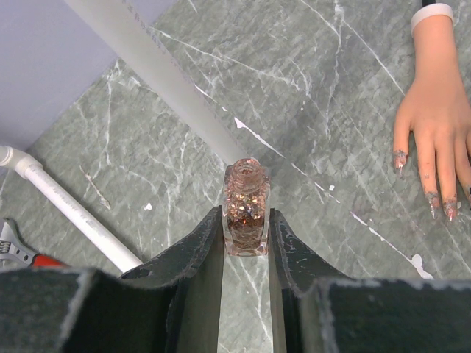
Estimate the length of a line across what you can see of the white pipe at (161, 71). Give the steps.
True size ≈ 2.4 cm
Edges: (148, 85), (174, 60)
Size in the image = √((174 − 148)² + (85 − 60)²) = 36 px
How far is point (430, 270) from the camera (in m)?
0.343
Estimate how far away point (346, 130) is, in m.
0.418
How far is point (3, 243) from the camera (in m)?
0.485
